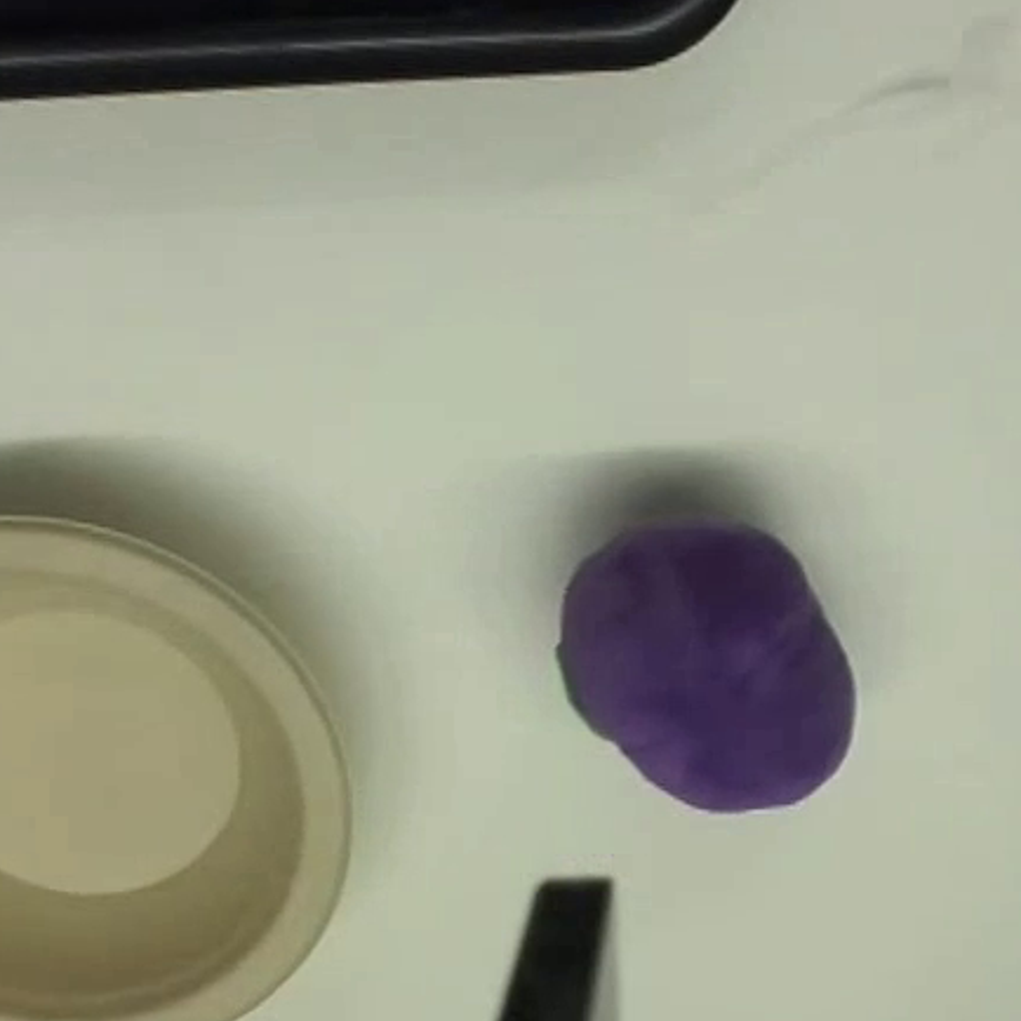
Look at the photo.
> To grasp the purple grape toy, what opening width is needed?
0.07 m
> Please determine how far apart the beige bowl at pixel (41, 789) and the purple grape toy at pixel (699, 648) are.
0.20 m
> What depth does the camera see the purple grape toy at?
0.43 m
